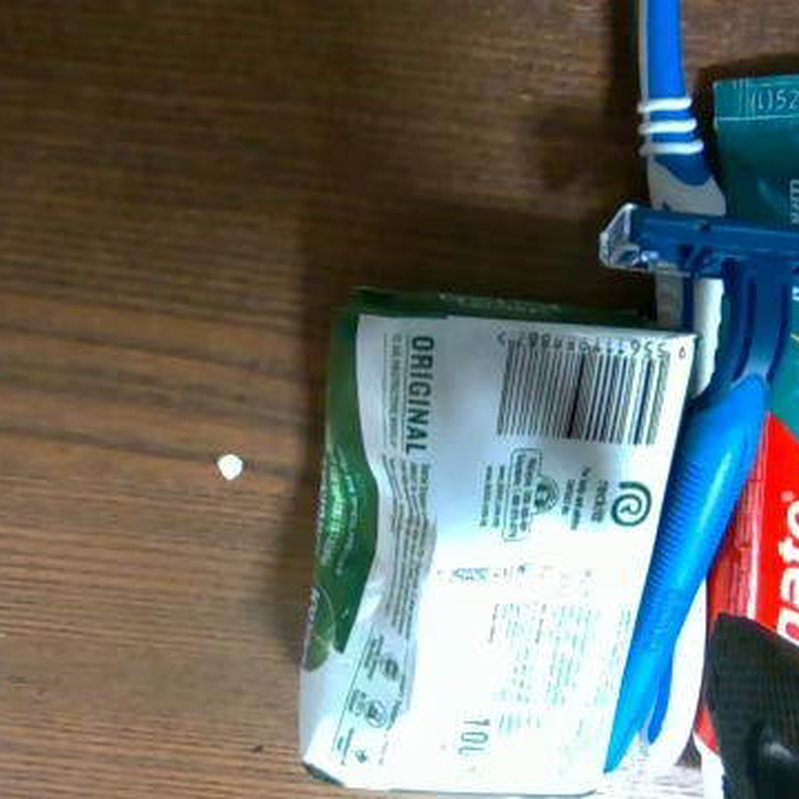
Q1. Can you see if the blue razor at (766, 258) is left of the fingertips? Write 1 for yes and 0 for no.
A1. 0

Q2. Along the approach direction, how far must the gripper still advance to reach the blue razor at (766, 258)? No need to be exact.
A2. about 0.04 meters

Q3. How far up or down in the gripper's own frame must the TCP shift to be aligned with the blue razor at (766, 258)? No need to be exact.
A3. 0.05 meters up

